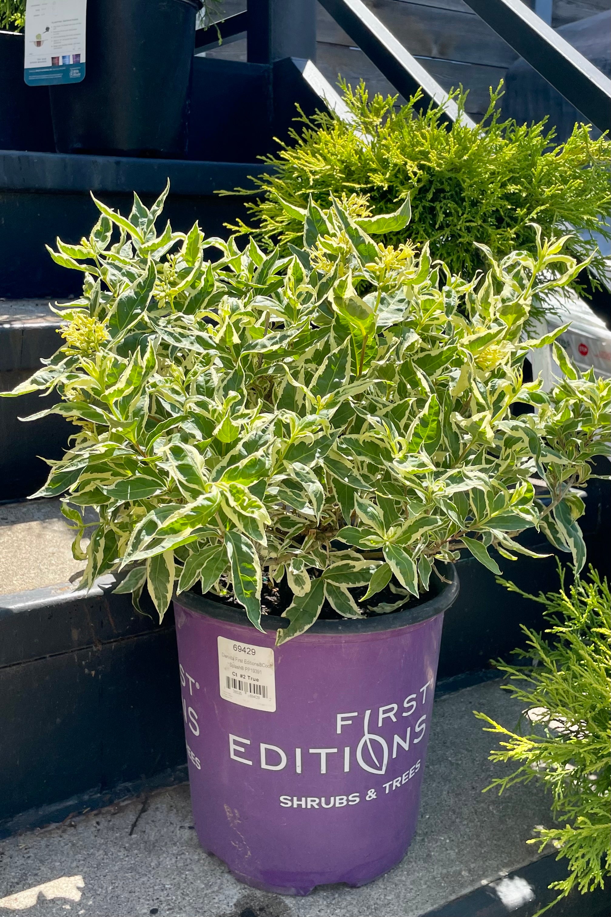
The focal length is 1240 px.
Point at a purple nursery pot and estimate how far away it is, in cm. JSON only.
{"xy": [309, 740], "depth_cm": 106.6}
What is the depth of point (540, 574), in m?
1.49
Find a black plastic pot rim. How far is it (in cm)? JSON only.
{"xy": [342, 625], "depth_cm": 104.2}
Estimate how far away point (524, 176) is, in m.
1.34
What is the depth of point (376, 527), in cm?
100.6
